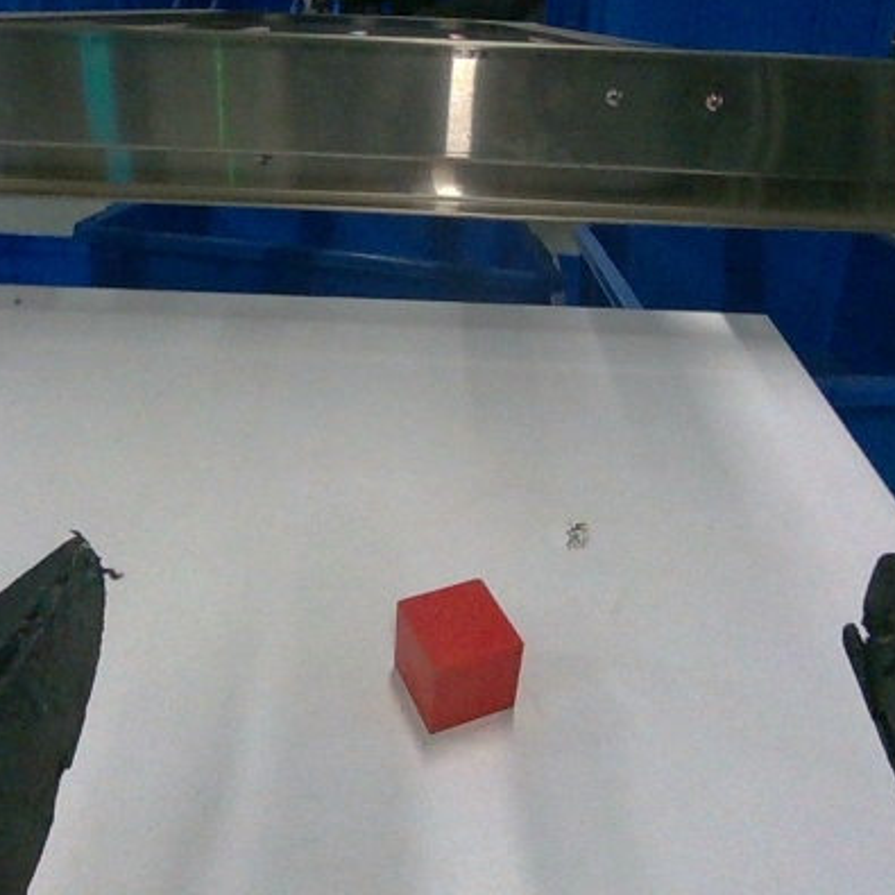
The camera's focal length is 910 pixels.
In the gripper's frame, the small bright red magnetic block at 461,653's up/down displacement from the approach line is 6.8 inches down.
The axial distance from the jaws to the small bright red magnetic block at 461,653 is 5.7 inches.
